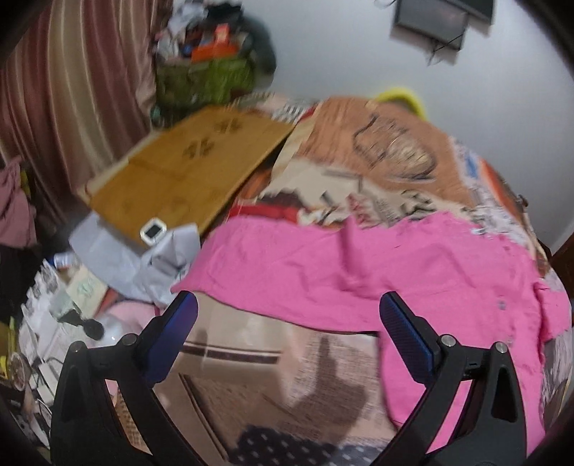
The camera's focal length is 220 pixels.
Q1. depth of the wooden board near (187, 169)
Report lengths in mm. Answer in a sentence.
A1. From the viewpoint of this photo, the wooden board near (187, 169) is 413 millimetres away.

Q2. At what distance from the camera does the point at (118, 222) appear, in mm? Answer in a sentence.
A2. The distance from the camera to the point at (118, 222) is 320 millimetres.

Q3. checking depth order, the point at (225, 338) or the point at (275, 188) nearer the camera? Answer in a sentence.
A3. In this photo, of the point at (225, 338) and the point at (275, 188), the one closer to the camera is the point at (225, 338).

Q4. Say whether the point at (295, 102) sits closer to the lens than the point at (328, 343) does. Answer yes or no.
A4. no

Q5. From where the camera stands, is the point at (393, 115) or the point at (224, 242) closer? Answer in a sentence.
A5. In this photo, of the point at (393, 115) and the point at (224, 242), the one closer to the camera is the point at (224, 242).

